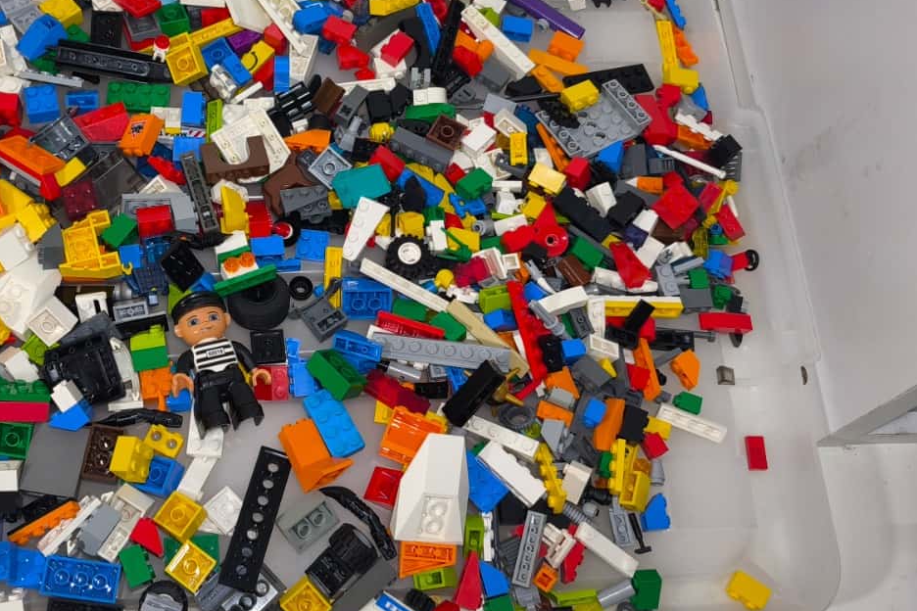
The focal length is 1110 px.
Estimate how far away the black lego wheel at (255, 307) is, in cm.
53.4
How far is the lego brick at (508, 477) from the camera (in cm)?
50.0
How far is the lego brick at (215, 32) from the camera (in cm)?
62.3
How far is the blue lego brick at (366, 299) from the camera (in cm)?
53.2
